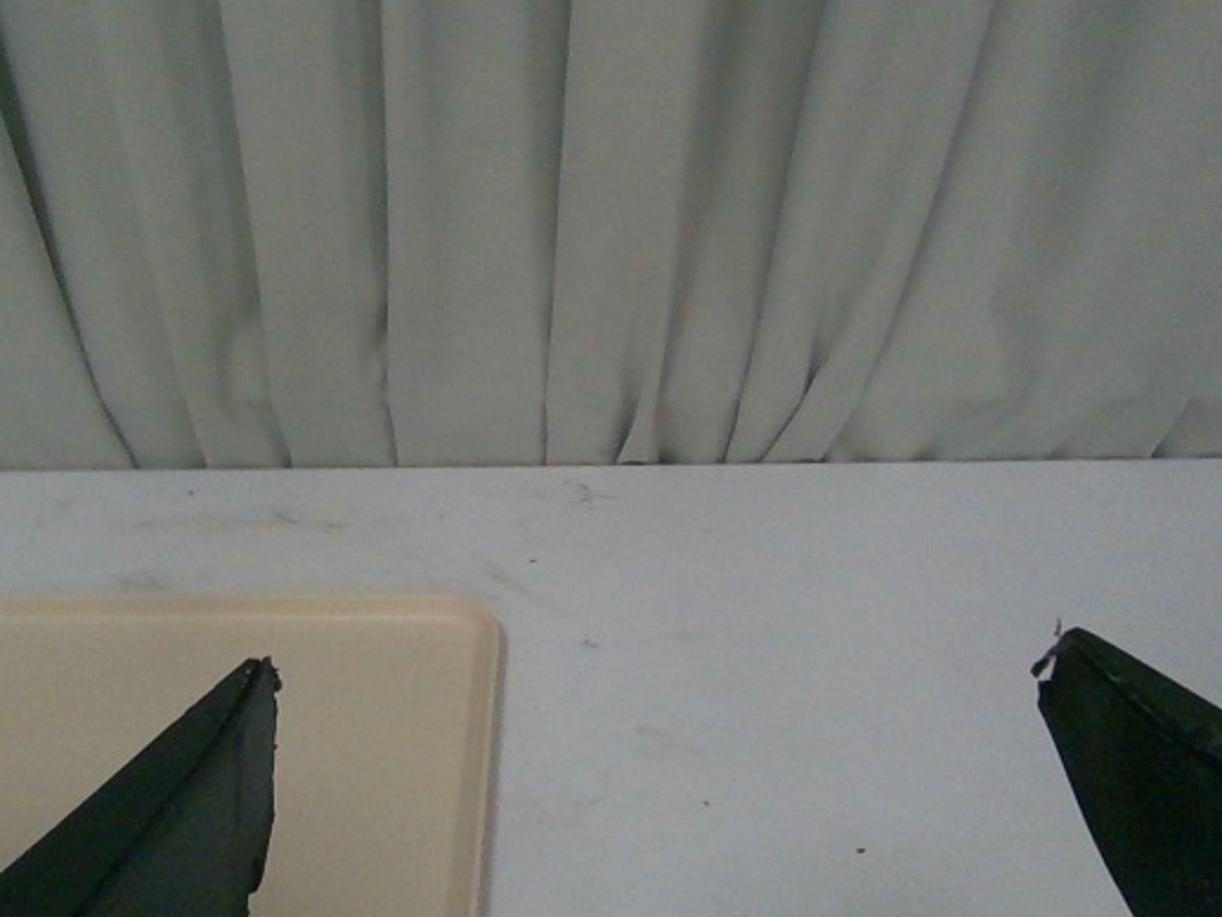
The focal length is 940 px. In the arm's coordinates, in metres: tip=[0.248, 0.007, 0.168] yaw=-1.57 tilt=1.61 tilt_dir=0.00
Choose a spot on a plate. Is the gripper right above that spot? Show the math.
Plate: at (381, 797)
Where the gripper would land: below the picture
Error right in the picture ≈ -0.083 m
Error up in the picture ≈ 0.210 m
Picture right, in the arm's axes = (cos(yaw), sin(yaw)) = (cos(-1.57), sin(-1.57)) = (0.001, -1.000)
Picture up, in the arm's axes = (-sin(yaw), cos(yaw)) = (1.000, 0.001)
Move = error right × picture right + error up × picture up = -0.083 × (0.001, -1.000) + 0.210 × (1.000, 0.001) = (0.210, 0.083) m
New position = tip + move = (0.248, 0.007) + (0.210, 0.083) = (0.458, 0.090) m
Length of the move = √(0.210² + 0.083²) = 0.226 m
Lined up (within 0.02 m)? 0.226 ≥ 0.02, so no
